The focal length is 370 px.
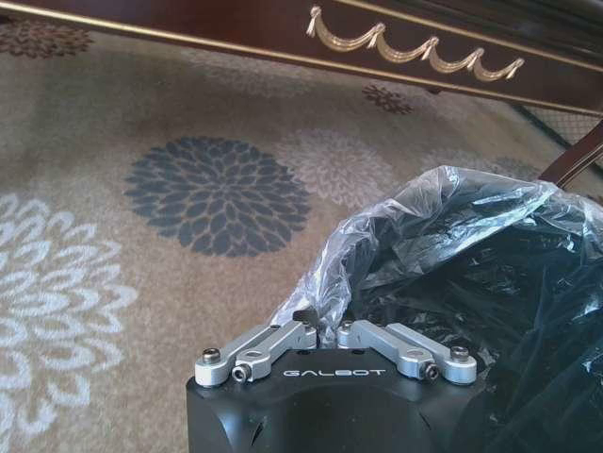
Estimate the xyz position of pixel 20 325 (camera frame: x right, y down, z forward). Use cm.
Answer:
(-37.6, 12.3, 48.9)

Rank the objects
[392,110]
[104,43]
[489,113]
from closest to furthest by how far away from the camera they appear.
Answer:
[104,43], [392,110], [489,113]

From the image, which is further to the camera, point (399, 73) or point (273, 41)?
point (399, 73)

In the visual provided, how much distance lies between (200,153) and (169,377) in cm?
52.0

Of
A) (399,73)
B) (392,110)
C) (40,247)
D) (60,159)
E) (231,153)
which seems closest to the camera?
(40,247)

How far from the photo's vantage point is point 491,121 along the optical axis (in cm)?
160.3

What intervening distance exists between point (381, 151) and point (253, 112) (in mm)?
390

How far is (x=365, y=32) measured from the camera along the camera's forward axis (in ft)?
1.874

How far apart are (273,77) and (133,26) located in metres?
0.830

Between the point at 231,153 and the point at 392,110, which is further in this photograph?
the point at 392,110

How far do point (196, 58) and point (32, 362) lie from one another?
1.010 m

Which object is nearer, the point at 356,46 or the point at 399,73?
the point at 356,46

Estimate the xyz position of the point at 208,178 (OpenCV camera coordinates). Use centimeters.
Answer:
(-20.3, -11.4, 80.0)

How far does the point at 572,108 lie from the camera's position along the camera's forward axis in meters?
0.878

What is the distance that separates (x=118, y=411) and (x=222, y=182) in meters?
0.484

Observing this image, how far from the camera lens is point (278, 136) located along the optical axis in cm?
100.1

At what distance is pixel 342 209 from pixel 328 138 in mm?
301

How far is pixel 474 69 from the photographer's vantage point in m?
0.692

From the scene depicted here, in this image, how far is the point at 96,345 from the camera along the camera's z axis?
1.640 feet

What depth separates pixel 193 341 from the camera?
1.787ft

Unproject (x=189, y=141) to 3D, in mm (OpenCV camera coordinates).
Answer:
(-266, -214, 871)

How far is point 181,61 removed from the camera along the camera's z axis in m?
1.130

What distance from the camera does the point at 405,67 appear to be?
0.643 metres
